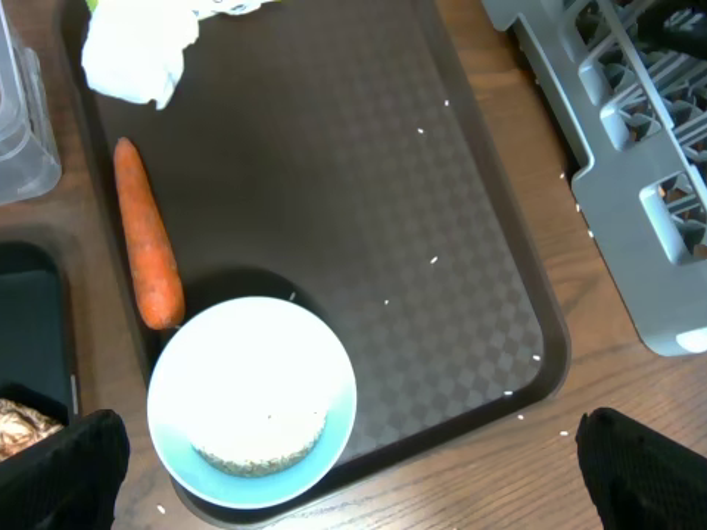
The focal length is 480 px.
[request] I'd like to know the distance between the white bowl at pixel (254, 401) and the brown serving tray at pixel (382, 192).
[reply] 0.183 meters.
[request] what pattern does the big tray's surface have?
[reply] A checkered pattern
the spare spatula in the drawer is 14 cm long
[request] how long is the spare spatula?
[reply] The spare spatula is 14 cm long.
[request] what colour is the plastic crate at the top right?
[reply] Grey
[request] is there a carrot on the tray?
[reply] Yes, there is.
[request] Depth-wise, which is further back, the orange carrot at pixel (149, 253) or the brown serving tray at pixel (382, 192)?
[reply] The brown serving tray.
